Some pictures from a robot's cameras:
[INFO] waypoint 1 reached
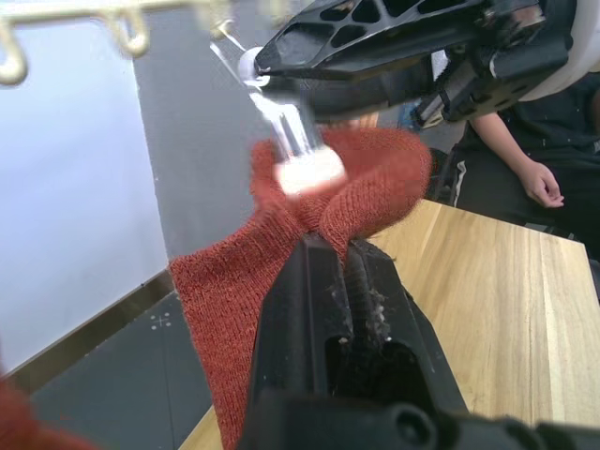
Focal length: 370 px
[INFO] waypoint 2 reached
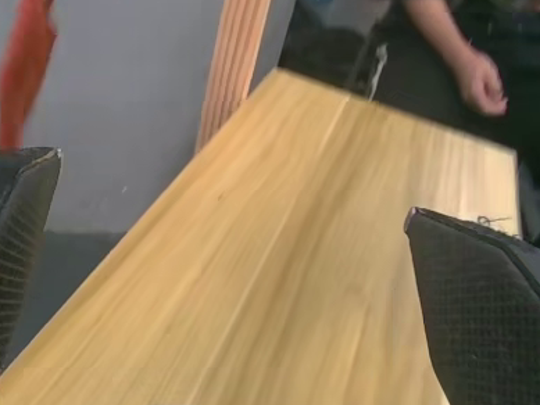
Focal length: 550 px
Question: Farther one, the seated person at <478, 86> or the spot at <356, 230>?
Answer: seated person at <478, 86>

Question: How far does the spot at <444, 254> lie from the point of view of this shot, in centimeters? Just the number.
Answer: 9.9

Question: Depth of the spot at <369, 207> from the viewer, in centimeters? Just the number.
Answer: 47.3

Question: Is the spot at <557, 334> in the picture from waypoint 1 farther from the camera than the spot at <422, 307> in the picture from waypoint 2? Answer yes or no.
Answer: Yes

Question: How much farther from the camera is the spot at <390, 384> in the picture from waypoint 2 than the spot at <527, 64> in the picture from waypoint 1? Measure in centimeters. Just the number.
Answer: 23.1

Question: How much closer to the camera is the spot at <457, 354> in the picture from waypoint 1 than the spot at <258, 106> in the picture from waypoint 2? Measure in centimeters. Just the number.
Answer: 28.9

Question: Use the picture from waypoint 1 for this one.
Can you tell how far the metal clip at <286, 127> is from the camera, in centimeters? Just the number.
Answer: 11.8

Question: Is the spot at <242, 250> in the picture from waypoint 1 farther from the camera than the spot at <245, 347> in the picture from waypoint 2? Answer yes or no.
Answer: No

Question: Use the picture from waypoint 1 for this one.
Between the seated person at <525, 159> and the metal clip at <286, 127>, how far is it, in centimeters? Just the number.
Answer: 101.2

